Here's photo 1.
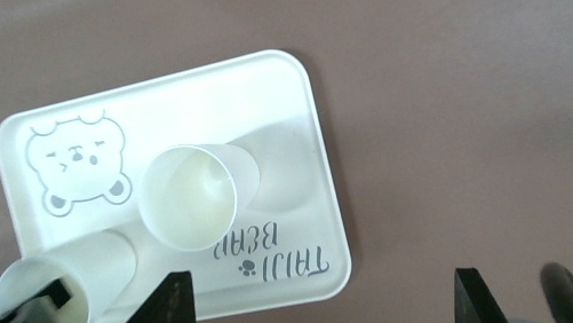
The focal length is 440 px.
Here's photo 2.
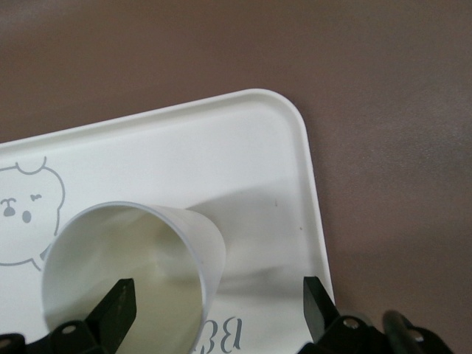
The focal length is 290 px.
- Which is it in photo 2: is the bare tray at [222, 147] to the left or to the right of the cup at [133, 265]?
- Right.
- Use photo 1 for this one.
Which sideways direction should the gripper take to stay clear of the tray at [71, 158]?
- Right.
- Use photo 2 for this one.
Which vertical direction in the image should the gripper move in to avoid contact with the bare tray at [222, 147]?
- Down.
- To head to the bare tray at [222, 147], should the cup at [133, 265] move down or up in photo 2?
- Up.
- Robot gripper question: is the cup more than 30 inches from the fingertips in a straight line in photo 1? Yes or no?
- No.
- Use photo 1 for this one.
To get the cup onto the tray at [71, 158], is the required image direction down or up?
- Up.
